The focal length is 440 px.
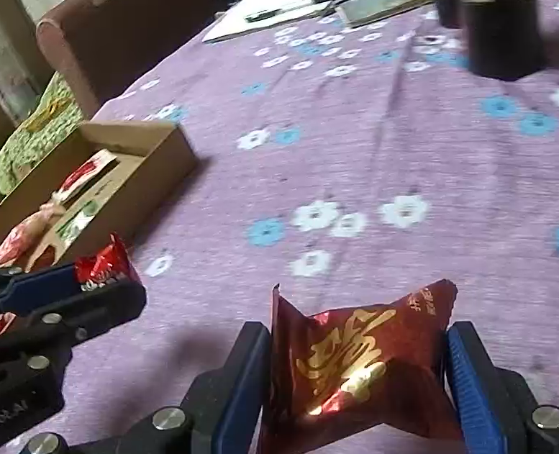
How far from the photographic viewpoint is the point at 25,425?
0.355 feet

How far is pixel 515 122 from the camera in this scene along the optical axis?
0.746 ft

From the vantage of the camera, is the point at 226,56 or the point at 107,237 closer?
the point at 107,237

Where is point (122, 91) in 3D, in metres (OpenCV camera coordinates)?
(-0.563, -0.463, 1.433)

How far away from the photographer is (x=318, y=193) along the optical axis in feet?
0.848

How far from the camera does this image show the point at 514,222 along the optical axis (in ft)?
0.609

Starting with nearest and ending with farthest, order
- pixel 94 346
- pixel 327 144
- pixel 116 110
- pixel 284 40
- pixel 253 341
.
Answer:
pixel 253 341, pixel 94 346, pixel 327 144, pixel 284 40, pixel 116 110

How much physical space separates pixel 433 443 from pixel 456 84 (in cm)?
23.3

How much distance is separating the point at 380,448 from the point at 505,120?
19.6 centimetres

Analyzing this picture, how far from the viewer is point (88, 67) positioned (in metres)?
1.305

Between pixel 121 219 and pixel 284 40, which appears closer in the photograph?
pixel 121 219

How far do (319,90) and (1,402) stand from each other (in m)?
0.306

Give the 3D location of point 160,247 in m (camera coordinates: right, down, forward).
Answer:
(-0.080, 0.014, 0.288)

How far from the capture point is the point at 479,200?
20.4cm

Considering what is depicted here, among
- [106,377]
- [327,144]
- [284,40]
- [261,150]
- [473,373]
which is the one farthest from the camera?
[284,40]

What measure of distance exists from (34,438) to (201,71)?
0.484 m

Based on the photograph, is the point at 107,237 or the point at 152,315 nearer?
the point at 152,315

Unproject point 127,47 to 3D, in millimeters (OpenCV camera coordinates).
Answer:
(-553, -614, 1398)

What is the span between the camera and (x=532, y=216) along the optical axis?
18.3cm

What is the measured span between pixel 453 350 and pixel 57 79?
299.2 centimetres

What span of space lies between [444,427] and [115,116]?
50.8 centimetres

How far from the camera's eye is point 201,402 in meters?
0.089

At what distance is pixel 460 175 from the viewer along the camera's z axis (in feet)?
0.726
